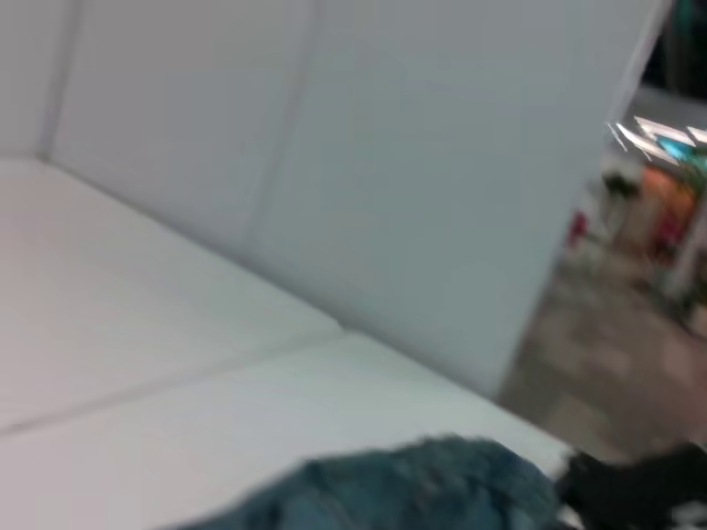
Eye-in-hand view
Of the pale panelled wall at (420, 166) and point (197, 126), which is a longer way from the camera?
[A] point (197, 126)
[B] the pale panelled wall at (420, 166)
[A]
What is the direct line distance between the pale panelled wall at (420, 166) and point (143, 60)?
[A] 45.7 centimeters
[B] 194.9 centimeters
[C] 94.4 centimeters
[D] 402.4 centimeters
[A]
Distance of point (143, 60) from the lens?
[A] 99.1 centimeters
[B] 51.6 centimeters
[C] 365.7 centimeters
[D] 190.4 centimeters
[A]
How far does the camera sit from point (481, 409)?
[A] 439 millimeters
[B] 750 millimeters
[B]
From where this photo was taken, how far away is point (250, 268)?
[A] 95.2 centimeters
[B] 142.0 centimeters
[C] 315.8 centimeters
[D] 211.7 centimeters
[A]
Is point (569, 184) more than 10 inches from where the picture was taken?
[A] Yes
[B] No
[A]
